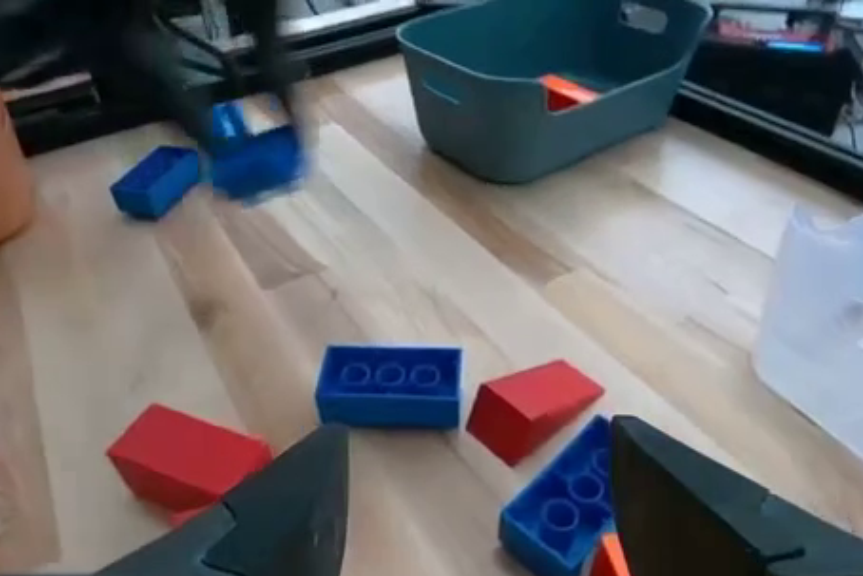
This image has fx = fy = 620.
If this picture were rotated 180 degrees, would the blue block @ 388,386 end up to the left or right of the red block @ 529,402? Right
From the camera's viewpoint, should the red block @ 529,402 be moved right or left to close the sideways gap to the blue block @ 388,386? Left
